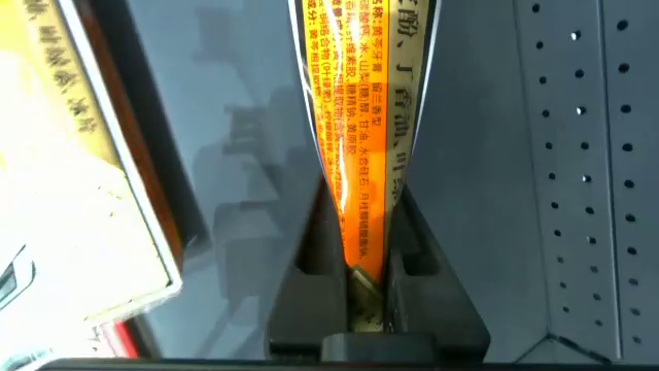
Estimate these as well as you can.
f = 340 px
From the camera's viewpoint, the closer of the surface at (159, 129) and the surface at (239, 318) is the surface at (159, 129).
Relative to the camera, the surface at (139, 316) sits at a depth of 6 in.
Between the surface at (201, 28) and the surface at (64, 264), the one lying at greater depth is the surface at (201, 28).
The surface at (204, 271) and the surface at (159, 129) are 3 in apart.
